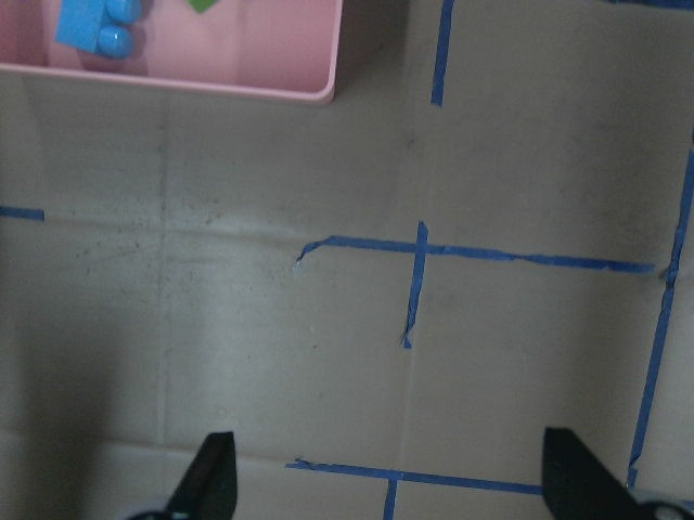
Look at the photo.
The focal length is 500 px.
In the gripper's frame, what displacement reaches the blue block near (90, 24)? left by 9.3 in; up by 9.0 in; forward by 11.7 in
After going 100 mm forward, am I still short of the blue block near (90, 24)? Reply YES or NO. YES
